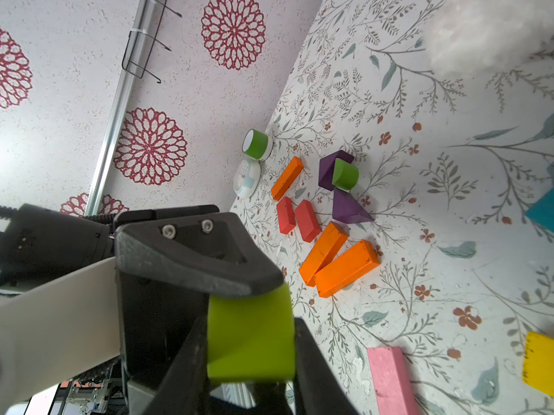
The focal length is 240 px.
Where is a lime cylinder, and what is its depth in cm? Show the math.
Position in the image: (250, 342)
Edges: (207, 335), (294, 332)
Span in the image = √((294 − 207)² + (335 − 332)²) = 87 px
Real span ≈ 3.0 cm
Depth = focal length × real span / span in the image = 240 × 3.0 / 87 = 8.3 cm
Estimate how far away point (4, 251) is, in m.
0.138
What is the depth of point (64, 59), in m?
0.560
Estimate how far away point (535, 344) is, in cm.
15.0
